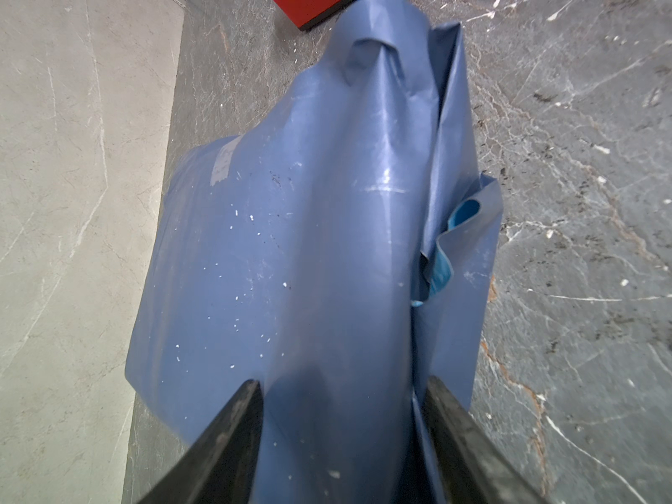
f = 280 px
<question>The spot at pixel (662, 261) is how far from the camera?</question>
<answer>Its depth is about 9.3 centimetres.</answer>
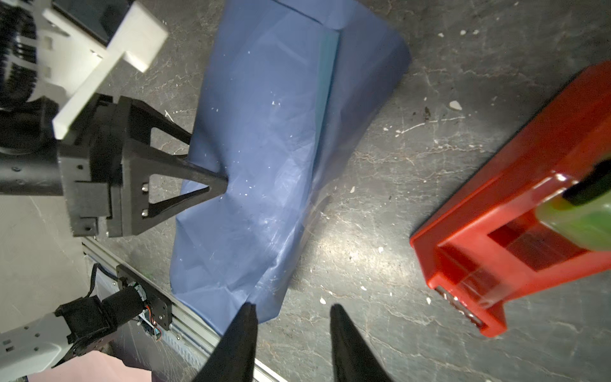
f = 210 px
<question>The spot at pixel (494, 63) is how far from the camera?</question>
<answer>Its depth is about 15.2 centimetres.</answer>
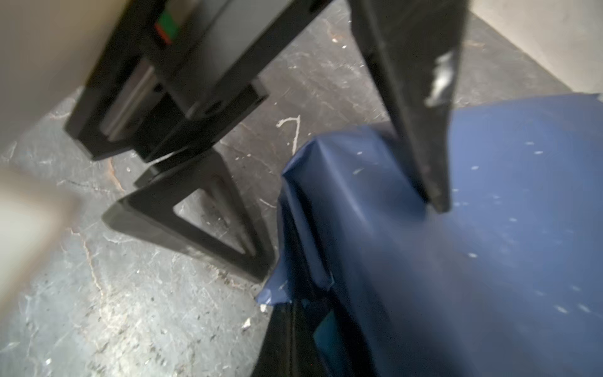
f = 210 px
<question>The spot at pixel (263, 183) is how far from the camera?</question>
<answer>Its depth is about 16.0 centimetres.</answer>
